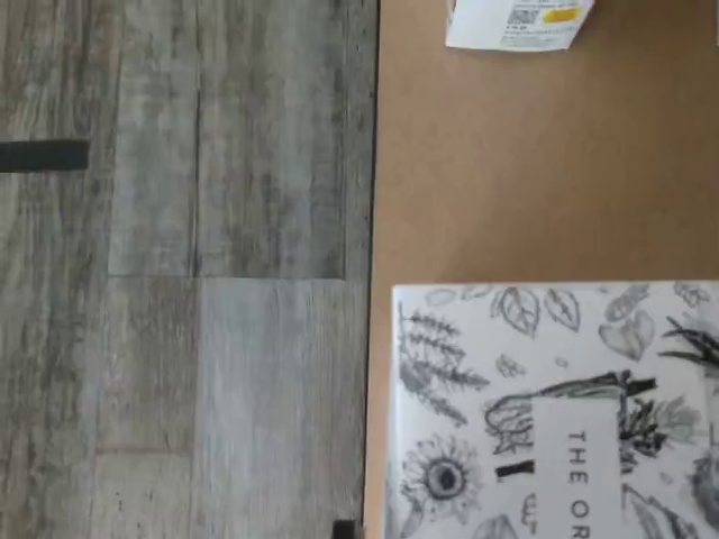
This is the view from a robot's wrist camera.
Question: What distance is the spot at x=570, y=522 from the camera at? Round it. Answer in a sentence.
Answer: The distance between the lens and the spot at x=570, y=522 is 12 cm.

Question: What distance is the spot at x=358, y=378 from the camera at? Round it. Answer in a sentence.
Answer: The distance between the lens and the spot at x=358, y=378 is 38 cm.

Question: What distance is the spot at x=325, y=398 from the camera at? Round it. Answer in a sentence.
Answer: The distance between the lens and the spot at x=325, y=398 is 38 cm.

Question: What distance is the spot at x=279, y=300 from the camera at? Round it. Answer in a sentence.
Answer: The distance between the lens and the spot at x=279, y=300 is 39 cm.

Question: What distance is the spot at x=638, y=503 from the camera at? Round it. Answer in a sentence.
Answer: The distance between the lens and the spot at x=638, y=503 is 12 cm.

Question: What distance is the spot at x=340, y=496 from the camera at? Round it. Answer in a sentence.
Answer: The distance between the lens and the spot at x=340, y=496 is 37 cm.

